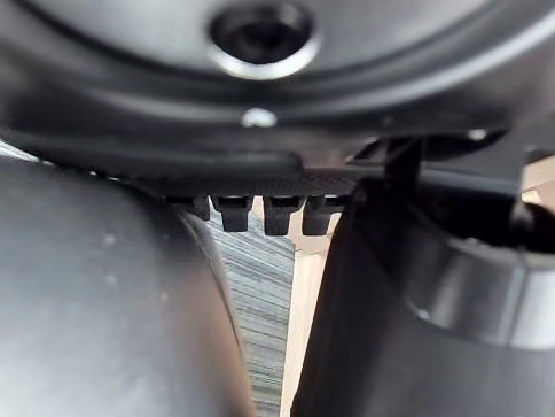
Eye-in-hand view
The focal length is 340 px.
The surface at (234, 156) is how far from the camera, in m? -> around 0.062 m
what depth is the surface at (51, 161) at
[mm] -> around 61 mm
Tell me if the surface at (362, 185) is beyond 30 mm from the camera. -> yes
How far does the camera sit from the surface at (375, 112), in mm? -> around 53 mm
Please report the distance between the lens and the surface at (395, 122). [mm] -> around 55 mm
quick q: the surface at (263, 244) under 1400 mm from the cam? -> yes
